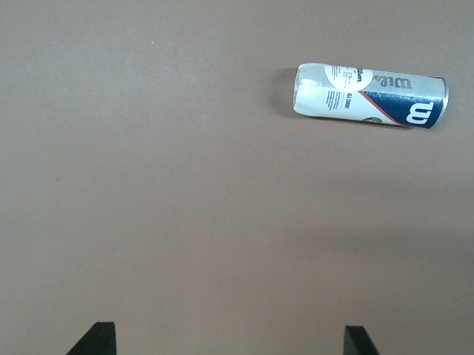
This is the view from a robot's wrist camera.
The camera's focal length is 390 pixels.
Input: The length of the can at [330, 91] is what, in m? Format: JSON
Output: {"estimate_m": 0.217}
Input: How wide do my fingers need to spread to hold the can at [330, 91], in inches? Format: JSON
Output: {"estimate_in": 2.8}
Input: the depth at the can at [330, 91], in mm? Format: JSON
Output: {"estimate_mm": 542}
